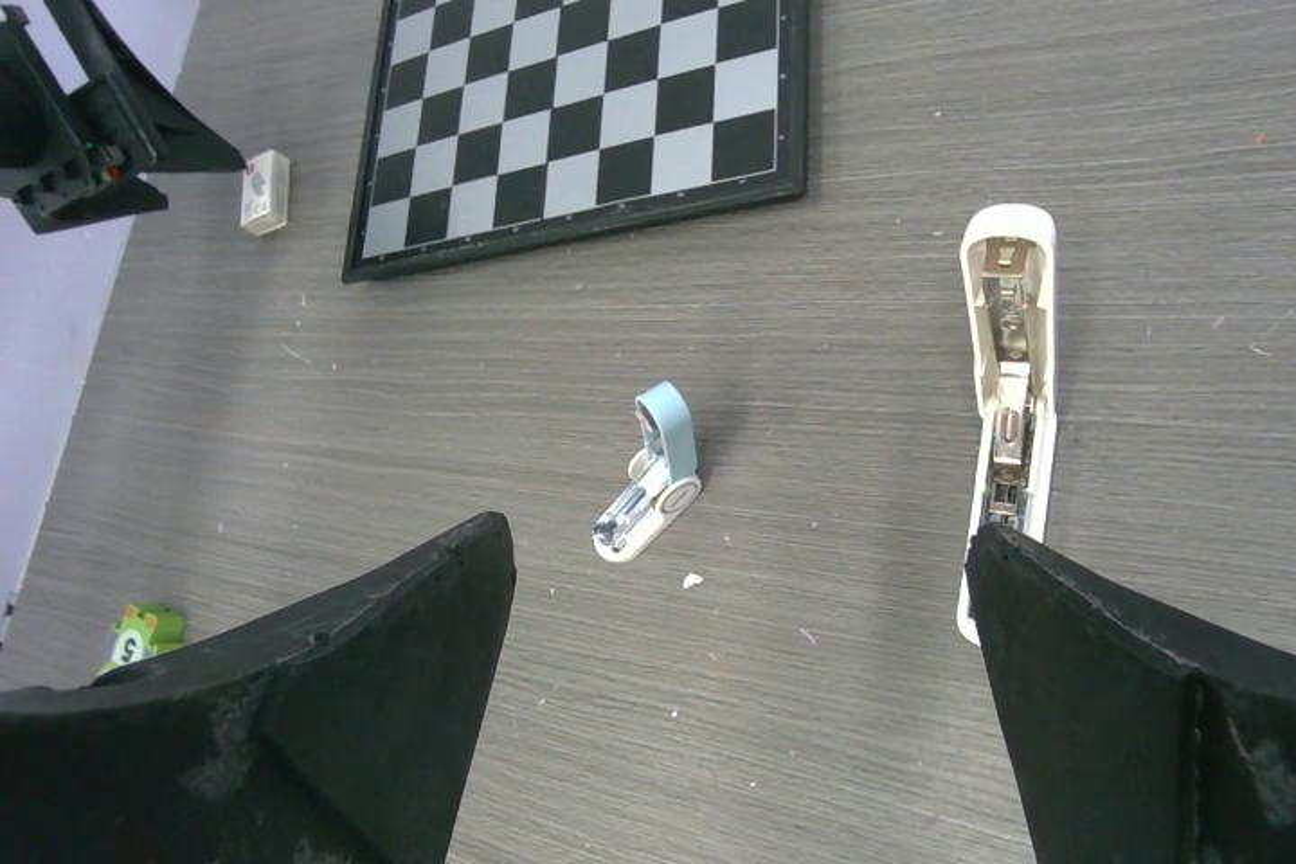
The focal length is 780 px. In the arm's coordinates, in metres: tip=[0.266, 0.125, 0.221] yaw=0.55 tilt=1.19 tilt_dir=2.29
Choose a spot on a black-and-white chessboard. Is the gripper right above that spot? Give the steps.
Black-and-white chessboard: at (580, 117)
Where the gripper would land: (936, 606)
Error right in the picture ≈ -0.177 m
Error up in the picture ≈ 0.277 m
Picture right, in the arm's axes = (cos(yaw), sin(yaw)) = (cos(0.55), sin(0.55)) = (0.853, 0.523)
Picture up, in the arm's axes = (-sin(yaw), cos(yaw)) = (-0.523, 0.853)
Move = error right × picture right + error up × picture up = -0.177 × (0.853, 0.523) + 0.277 × (-0.523, 0.853) = (-0.296, 0.144) m
New position = tip + move = (0.266, 0.125) + (-0.296, 0.144) = (-0.030, 0.269) m
Distance to move = √((-0.296)² + 0.144²) = 0.329 m
Lined up (within 0.02 m)? 0.329 ≥ 0.02, so no
